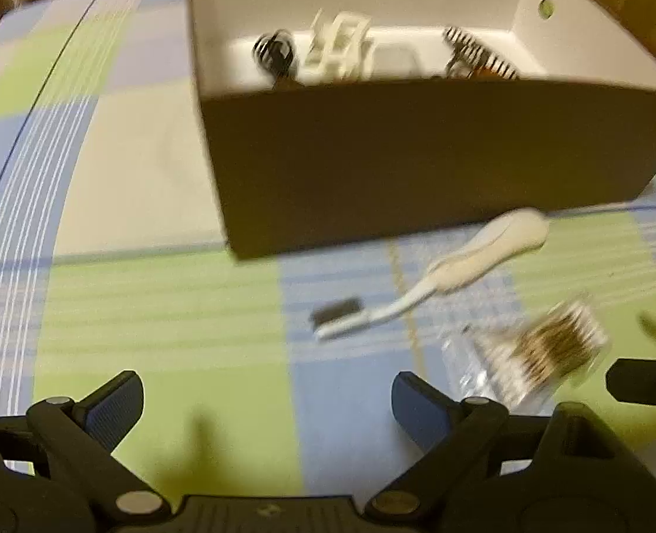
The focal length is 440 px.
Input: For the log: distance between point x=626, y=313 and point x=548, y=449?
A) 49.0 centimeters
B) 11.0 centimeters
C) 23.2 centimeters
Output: C
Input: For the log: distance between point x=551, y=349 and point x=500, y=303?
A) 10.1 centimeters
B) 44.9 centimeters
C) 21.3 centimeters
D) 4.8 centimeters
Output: D
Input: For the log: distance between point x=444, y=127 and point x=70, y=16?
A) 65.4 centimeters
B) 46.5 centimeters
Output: B
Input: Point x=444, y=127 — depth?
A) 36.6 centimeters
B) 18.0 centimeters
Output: B
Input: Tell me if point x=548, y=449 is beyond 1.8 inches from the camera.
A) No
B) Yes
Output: B
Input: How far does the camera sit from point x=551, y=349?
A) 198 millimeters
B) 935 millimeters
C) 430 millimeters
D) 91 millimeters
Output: A
